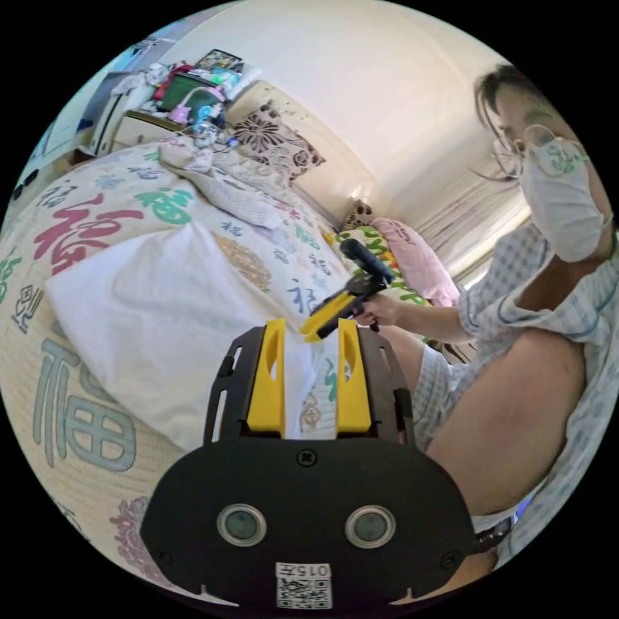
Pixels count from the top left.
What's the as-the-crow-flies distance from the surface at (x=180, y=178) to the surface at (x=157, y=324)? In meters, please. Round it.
Approx. 0.53 m.

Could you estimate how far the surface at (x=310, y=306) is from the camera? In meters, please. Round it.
Approx. 0.49 m.

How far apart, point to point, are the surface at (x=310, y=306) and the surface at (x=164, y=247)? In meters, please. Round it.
Approx. 0.37 m.

